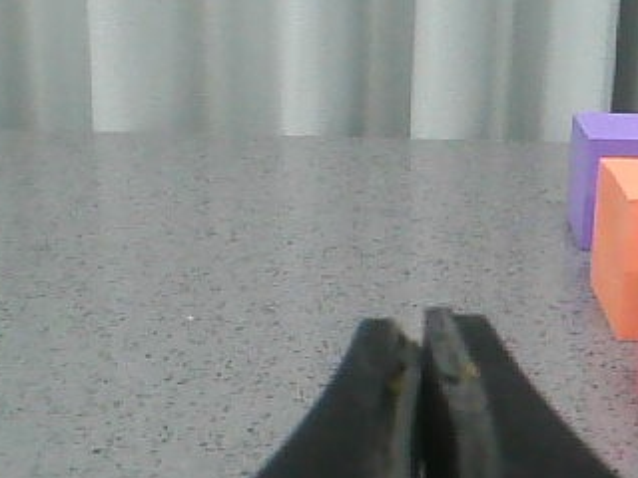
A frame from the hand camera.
Prompt: Guess how far the surface at (467, 407) is from the lens. Round it. Reply in plain English.
Response: Roughly 10 centimetres.

Prompt: Measure how far the surface at (168, 315) and the surface at (126, 325) are from each other. Round it. Reply in plain English.
Response: The distance is about 2 centimetres.

Prompt: How far back from the lens is the surface at (120, 313)? Round it. Reply in plain English.
Response: About 43 centimetres.

Prompt: How far does the camera sit from the surface at (369, 341)? Round it. Reply in plain English.
Response: About 11 centimetres from the camera.

Prompt: Please compute the straight-line distance between the surface at (120, 313) and the surface at (72, 323). Round it. Reply in plain English.
Response: Around 2 centimetres.

Prompt: So how far away from us is the surface at (72, 323) in this picture? Round it. Reply in plain English.
Response: The surface at (72, 323) sits about 42 centimetres away.

Prompt: Tell me how far into the scene the surface at (168, 315) sits, measured from the camera. Round it. Reply in plain English.
Response: Roughly 42 centimetres.

